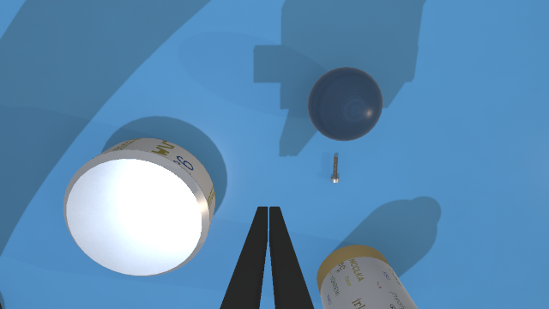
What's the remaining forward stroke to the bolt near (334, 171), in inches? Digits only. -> 2.0
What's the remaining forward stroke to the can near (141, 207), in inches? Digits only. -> 0.5
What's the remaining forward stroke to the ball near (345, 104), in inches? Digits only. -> 0.3
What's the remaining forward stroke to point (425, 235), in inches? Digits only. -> 2.4
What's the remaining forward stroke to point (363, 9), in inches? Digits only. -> 1.9
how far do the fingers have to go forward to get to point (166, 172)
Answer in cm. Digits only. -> 1.4
